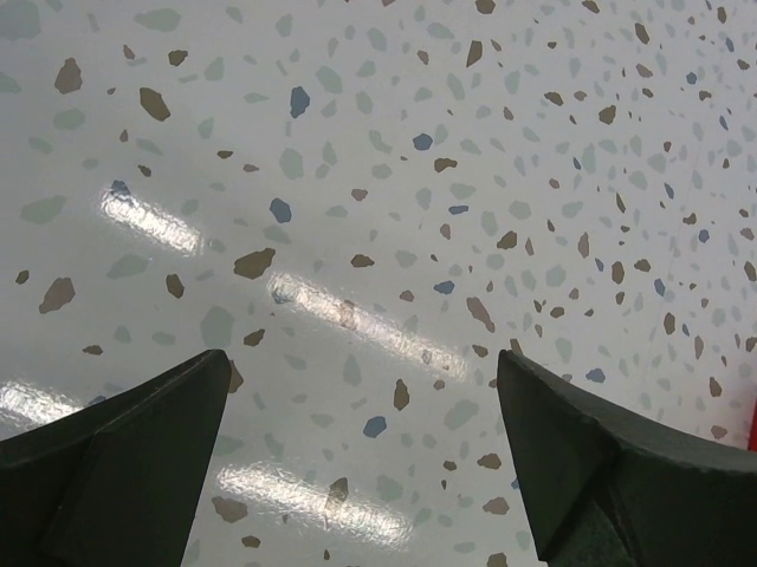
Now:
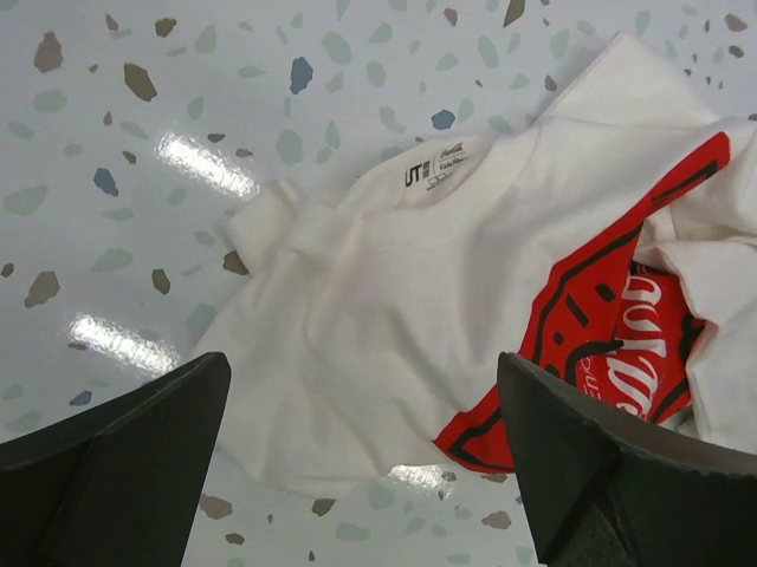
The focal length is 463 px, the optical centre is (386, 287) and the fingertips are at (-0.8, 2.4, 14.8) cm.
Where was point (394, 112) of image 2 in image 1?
[381, 135]
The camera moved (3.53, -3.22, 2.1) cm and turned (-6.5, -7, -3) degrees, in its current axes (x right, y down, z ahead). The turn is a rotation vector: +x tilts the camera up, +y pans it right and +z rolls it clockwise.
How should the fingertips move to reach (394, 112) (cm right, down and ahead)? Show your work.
In image 1: (381, 135)
Lens distortion: small
Without the rotation = (381, 135) rotated by (6.5, 7, 3) degrees = (449, 74)
Parallax in x = 449 - 394 = 55 px
Pixels from centre = 449 - 386 = 63 px
Depth = (focal length * move right - pixels from centre * move ahead) / parallax = (463 * 3.53 - 63 * 2.1) / 55 = (1634.39 - 132.3) / 55 = 1502.09 / 55 = 27.3 cm
Right of the camera = (x - centre x) * depth / focal length = (394 - 386) * 27.3 / 463 = 0.5 cm
Down from the camera = (y - centre y) * depth / focal length = (112 - 287) * 27.3 / 463 = -10.3 cm
From the fingertips = (right, down, depth) - fingertips = (0.5, -10.3, 27.3) - (-0.8, 2.4, 14.8) = (1.3, -12.7, 12.5) cm
Is that point where the fingertips would close? no
